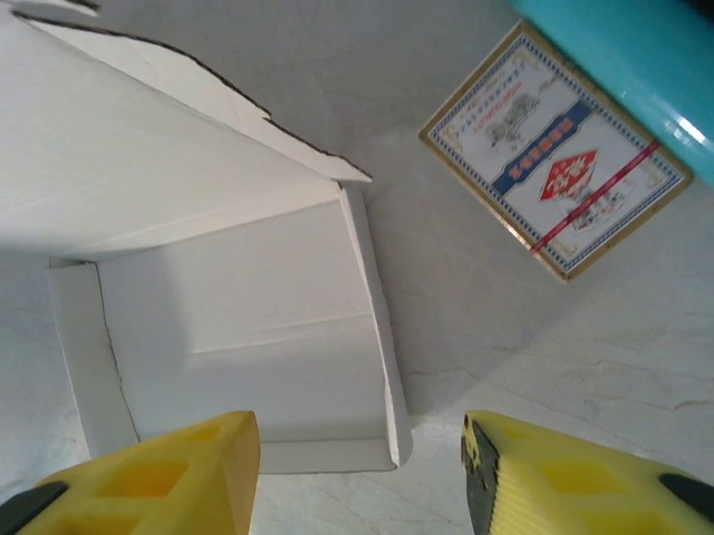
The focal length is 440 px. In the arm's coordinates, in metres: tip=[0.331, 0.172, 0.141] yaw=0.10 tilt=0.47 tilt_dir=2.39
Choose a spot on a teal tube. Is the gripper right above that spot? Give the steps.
Teal tube: pixel (648, 50)
Going straight down, the gripper lands at: (441, 313)
Gap right in the picture ~ 0.072 m
Gap up in the picture ~ 0.100 m
Picture right, in the arm's axes = (cos(yaw), sin(yaw)) = (cos(0.10), sin(0.10)) = (0.995, 0.100)
Picture up, in the arm's axes = (-sin(yaw), cos(yaw)) = (-0.100, 0.995)
Move = gap right * picture right + gap up * picture up = 0.072 * (0.995, 0.100) + 0.100 * (-0.100, 0.995) = (0.062, 0.107) m
New position = tip + move = (0.331, 0.172) + (0.062, 0.107) = (0.393, 0.279) m
Length of the move = sqrt(0.062**2 + 0.107**2) = 0.124 m
Lined up (within 0.02 m)? 0.124 >= 0.02, so no
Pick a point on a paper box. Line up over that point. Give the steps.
Paper box: pixel (529, 133)
Going straight down, the gripper lands at: (441, 313)
Gap right in the picture ~ 0.037 m
Gap up in the picture ~ 0.080 m
Picture right, in the arm's axes = (cos(yaw), sin(yaw)) = (cos(0.10), sin(0.10)) = (0.995, 0.100)
Picture up, in the arm's axes = (-sin(yaw), cos(yaw)) = (-0.100, 0.995)
Move = gap right * picture right + gap up * picture up = 0.037 * (0.995, 0.100) + 0.080 * (-0.100, 0.995) = (0.029, 0.083) m
New position = tip + move = (0.331, 0.172) + (0.029, 0.083) = (0.360, 0.255) m
Length of the move = sqrt(0.029**2 + 0.083**2) = 0.088 m
Lined up already (within 0.02 m)? 0.088 >= 0.02, so no
